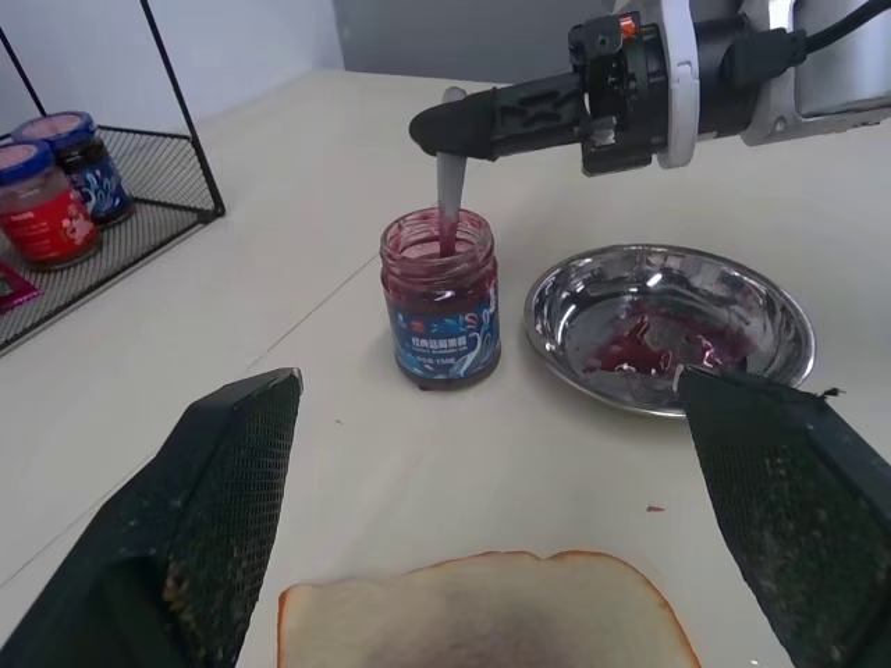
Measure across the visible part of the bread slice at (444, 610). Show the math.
Real size ≈ 13.4 cm
Opposite edges: (280, 610), (671, 610)
Size in pixels = 671 - 280 = 391 px
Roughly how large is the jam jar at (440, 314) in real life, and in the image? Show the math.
Real size ≈ 8.8 cm
Opposite edges: (435, 209), (445, 389)
Size in pixels = √((445 - 435)² + (389 - 209)²) = 180 px
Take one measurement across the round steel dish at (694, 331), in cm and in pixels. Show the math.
Real size ≈ 13.5 cm
Opposite edges: (526, 331), (812, 331)
Size in pixels = 812 - 526 = 286 px
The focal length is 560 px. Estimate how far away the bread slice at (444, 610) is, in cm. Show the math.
Depth = focal length · real size / size in pixels = 560 · 13.4 / 391 = 19.2 cm
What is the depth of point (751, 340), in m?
0.28
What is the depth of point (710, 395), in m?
0.09
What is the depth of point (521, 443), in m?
0.25
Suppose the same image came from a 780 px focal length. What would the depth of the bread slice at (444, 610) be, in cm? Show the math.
Depth = focal length · real size / size in pixels = 780 · 13.4 / 391 = 26.7 cm
